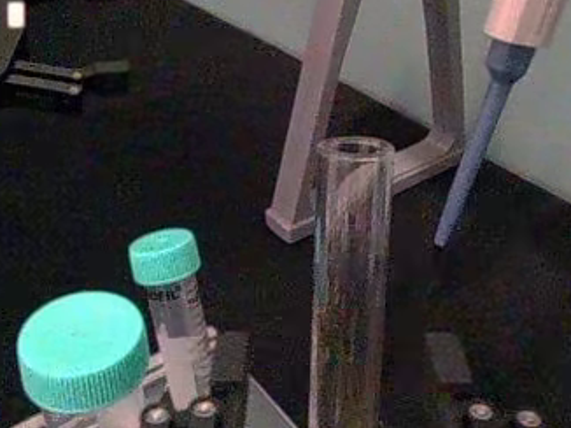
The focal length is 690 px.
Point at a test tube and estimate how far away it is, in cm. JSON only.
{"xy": [354, 165], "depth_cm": 15.3}
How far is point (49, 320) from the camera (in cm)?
18.8
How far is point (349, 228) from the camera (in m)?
0.16
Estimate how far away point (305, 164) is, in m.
0.40
